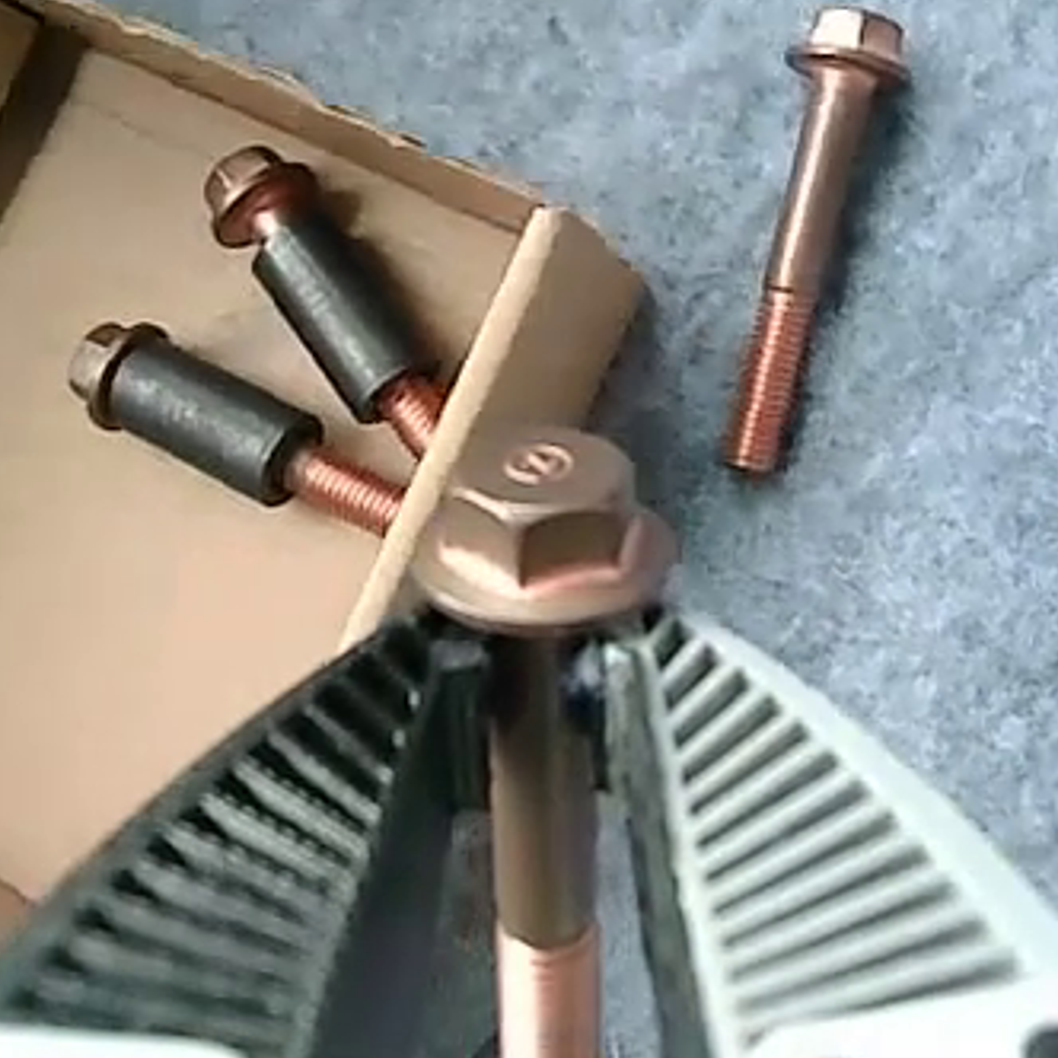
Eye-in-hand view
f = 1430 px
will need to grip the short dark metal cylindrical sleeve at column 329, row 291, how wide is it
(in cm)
1.7 centimetres

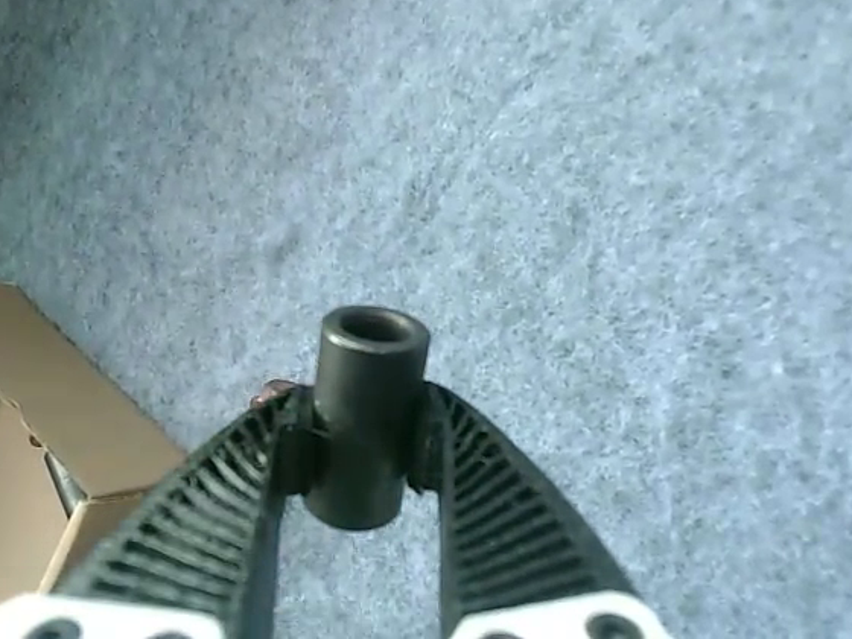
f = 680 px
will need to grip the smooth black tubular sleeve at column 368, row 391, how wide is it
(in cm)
1.7 centimetres

